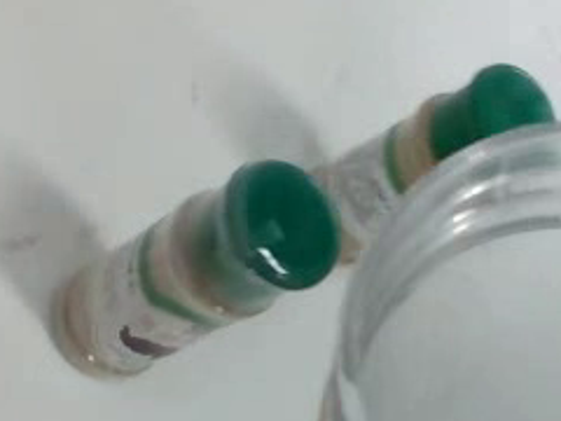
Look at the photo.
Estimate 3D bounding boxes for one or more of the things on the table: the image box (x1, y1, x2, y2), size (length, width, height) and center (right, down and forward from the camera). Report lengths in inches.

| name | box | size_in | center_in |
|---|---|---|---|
| spice bottle | [56, 161, 339, 377] | [1.5, 1.4, 4.0] | [-1.2, 0.8, 16.3] |

